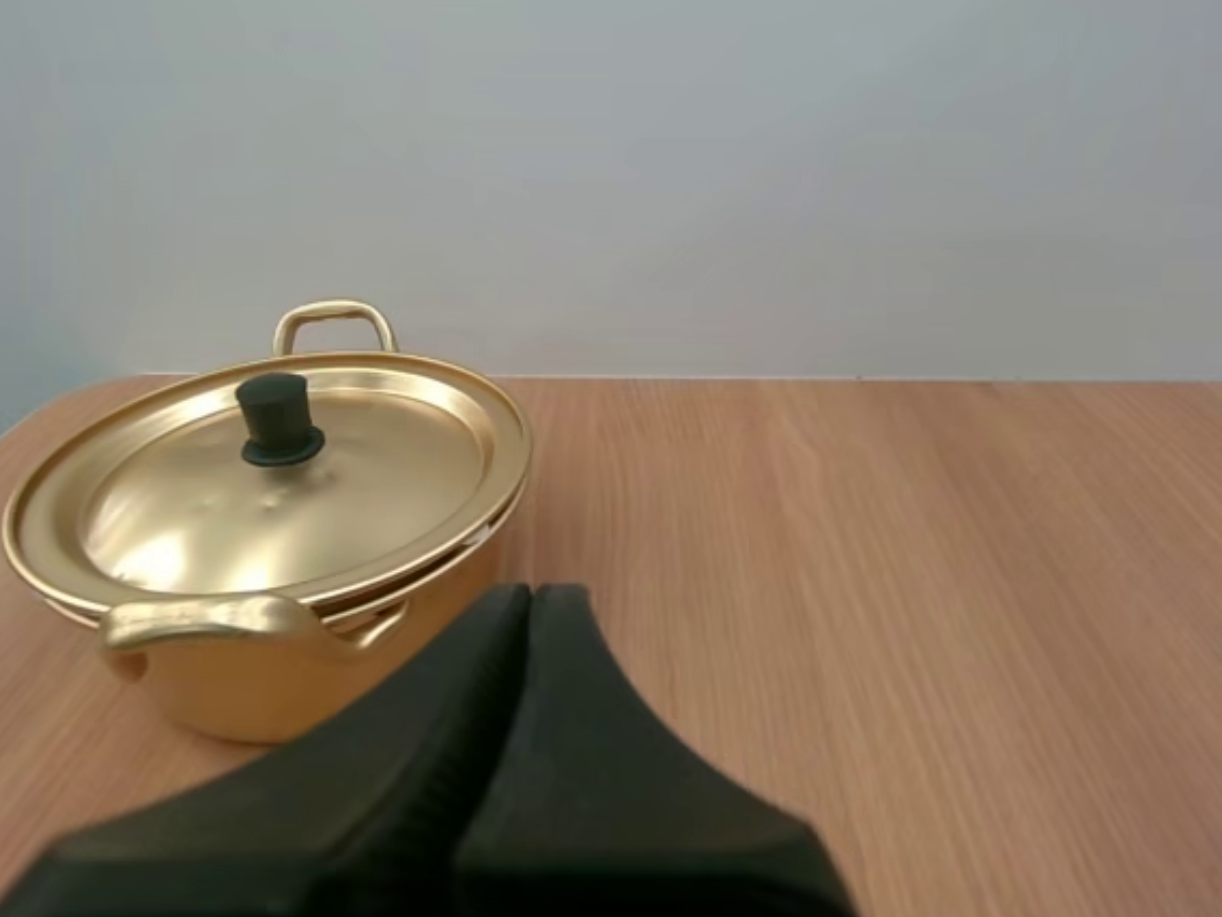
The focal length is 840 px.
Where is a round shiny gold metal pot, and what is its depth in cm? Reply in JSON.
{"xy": [259, 644], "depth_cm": 22.2}
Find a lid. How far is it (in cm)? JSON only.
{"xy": [306, 478], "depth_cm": 27.7}
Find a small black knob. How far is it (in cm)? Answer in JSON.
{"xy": [282, 440], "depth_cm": 28.3}
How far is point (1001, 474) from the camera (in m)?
0.413
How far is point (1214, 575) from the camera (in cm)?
34.5
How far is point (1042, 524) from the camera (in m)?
0.377
